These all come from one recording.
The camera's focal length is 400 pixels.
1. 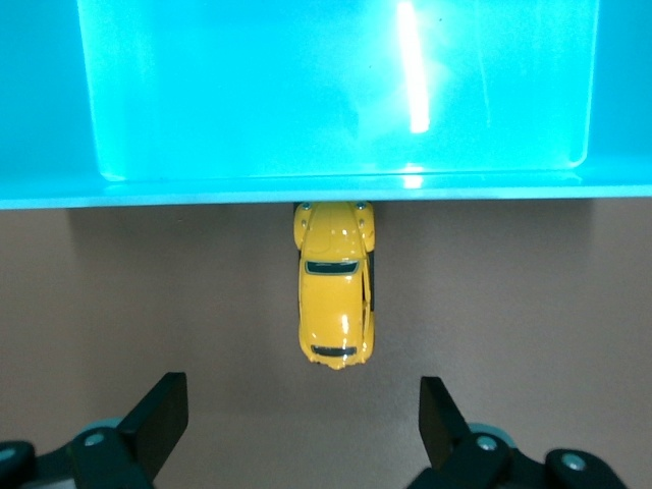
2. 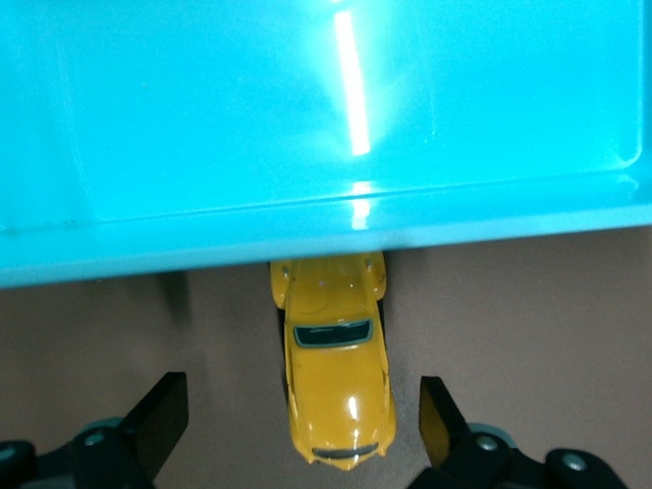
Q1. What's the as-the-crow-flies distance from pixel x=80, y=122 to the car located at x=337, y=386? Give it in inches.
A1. 6.0 in

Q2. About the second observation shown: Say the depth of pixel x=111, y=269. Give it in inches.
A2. 4.5 in

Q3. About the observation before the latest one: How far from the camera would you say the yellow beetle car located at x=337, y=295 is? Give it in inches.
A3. 8.7 in

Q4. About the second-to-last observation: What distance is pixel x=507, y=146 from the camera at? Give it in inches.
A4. 9.0 in

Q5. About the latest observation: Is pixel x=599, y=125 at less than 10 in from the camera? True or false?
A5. True

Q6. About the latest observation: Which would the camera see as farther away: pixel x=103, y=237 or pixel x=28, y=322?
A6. Pixel x=28, y=322

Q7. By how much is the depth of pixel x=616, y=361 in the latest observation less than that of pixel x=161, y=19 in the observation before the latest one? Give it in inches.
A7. 1.8 in

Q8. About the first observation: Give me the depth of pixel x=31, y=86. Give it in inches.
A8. 7.8 in

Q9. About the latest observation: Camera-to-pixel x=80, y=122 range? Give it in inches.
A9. 6.6 in

